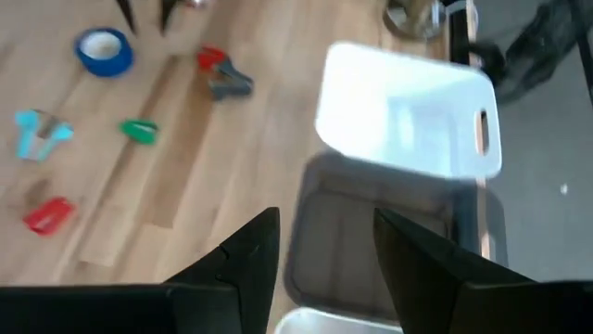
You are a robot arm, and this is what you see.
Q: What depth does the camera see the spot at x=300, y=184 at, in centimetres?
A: roughly 35.8 centimetres
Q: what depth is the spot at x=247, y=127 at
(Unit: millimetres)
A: roughly 379 millimetres
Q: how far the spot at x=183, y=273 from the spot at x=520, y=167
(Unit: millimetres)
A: roughly 1719 millimetres
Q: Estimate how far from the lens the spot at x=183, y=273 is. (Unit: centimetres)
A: roughly 6.3 centimetres
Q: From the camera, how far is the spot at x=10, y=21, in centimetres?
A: roughly 40.1 centimetres
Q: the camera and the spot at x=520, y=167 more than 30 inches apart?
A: yes
